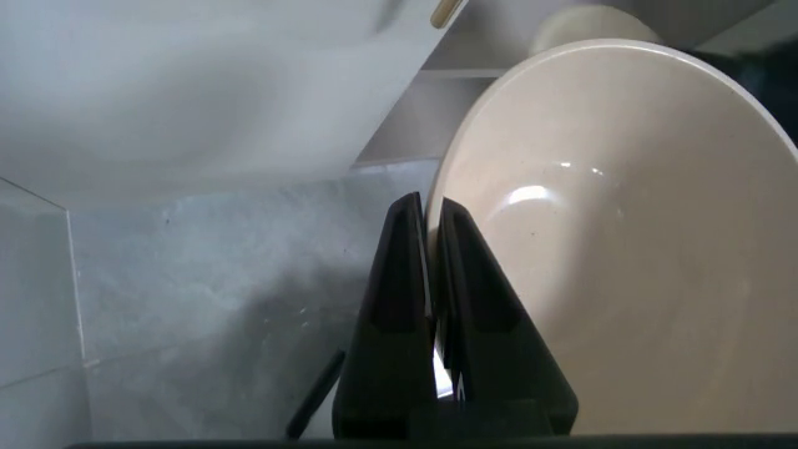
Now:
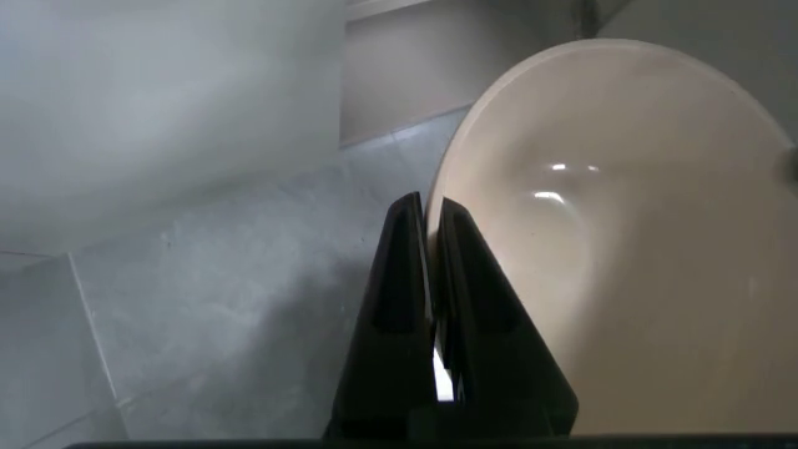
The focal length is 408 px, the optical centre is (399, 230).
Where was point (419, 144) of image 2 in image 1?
[406, 177]
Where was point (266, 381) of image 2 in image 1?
[234, 363]
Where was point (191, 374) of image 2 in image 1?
[164, 347]
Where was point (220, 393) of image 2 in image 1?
[188, 369]
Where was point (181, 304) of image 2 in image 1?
[168, 279]
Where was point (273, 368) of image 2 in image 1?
[243, 353]
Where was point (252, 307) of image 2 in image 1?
[235, 293]
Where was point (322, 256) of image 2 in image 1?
[306, 258]
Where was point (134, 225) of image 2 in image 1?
[151, 197]
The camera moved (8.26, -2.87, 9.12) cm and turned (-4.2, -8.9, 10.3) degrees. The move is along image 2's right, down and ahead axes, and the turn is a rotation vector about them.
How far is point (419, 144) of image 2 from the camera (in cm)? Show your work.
Match in image 1: (406, 177)
Lens distortion: small
Corrected for the turn = (406, 177) rotated by (4.2, 8.9, -10.3) degrees = (458, 139)
Shift in x = 458 - 419 = 39 px
Pixels from centre = 458 - 399 = 59 px
Depth = (focal length × move right - pixels from centre × move ahead) / shift = (408 × 8.26 - 59 × 9.12) / 39 = (3370.08 - 538.08) / 39 = 2832 / 39 = 72.6 cm
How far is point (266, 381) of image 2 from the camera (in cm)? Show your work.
Match in image 1: (234, 363)
Lens distortion: small
Corrected for the turn = (234, 363) rotated by (4.2, 8.9, -10.3) degrees = (328, 346)
Shift in x = 328 - 266 = 62 px
Pixels from centre = 328 - 399 = -71 px
Depth = (focal length × move right - pixels from centre × move ahead) / shift = (408 × 8.26 - (-71) × 9.12) / 62 = (3370.08 - (-647.52)) / 62 = 4017.6 / 62 = 64.8 cm
